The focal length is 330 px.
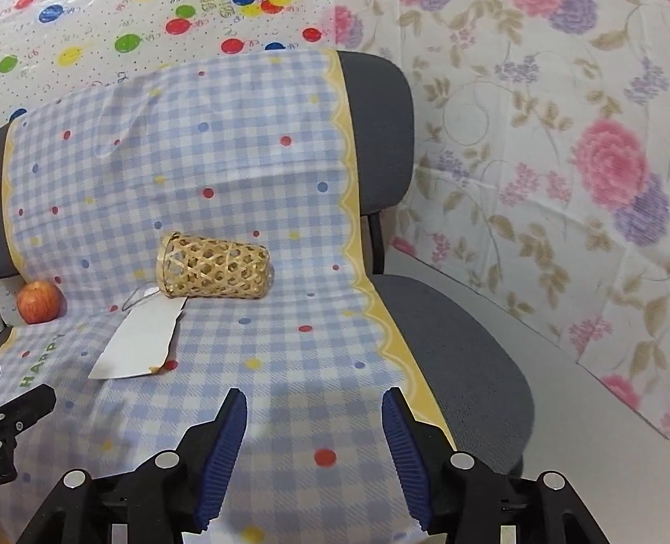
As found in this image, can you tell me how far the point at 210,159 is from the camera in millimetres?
414

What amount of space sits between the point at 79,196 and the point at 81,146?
76 mm

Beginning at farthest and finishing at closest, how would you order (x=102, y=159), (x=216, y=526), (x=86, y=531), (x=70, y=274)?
1. (x=70, y=274)
2. (x=102, y=159)
3. (x=216, y=526)
4. (x=86, y=531)

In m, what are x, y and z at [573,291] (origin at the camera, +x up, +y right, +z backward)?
(-0.015, 0.334, -0.369)

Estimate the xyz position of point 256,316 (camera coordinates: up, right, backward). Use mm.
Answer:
(-53, -93, -379)

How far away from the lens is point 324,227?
18.85 inches

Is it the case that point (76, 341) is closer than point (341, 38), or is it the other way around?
point (76, 341)

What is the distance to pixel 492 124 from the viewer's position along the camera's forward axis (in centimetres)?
42.5

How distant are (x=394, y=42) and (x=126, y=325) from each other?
2.204ft

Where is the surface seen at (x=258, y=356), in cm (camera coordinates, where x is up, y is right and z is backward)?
(-8.2, -7.6, -30.9)

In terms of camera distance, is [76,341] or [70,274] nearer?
[76,341]

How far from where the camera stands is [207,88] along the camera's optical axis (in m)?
0.40

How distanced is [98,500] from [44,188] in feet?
1.68

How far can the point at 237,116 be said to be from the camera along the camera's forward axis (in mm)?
413

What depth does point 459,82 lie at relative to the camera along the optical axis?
449 millimetres

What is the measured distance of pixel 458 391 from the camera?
0.853ft

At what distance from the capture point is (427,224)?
60.8cm

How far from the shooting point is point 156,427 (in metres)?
0.21

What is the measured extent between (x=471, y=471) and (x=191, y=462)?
72 mm

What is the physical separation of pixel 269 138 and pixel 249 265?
0.19 metres

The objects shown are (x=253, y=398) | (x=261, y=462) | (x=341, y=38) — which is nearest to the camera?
(x=261, y=462)

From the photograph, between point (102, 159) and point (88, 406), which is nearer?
point (88, 406)

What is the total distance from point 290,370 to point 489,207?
39.4cm
